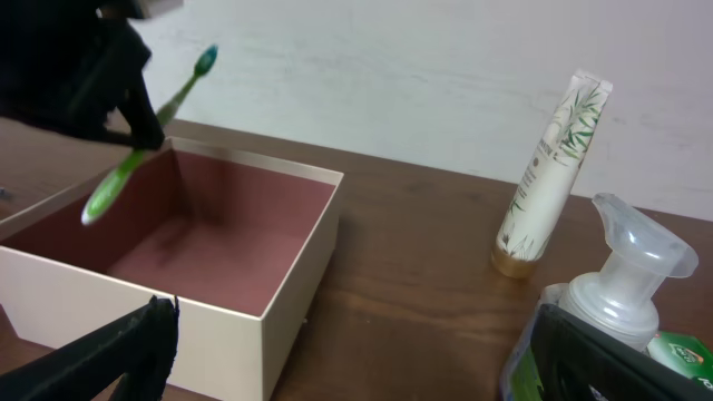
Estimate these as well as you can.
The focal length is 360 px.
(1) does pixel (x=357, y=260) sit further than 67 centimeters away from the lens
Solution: no
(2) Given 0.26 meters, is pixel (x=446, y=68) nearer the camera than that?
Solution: no
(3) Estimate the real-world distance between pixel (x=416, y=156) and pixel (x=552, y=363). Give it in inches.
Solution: Approximately 20.8 inches.
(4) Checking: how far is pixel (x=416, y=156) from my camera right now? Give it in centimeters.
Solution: Depth: 59.8 centimeters.
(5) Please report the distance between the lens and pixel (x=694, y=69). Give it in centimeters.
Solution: Close to 46.5 centimeters.
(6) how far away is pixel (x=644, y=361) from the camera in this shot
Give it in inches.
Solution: The depth is 2.7 inches.
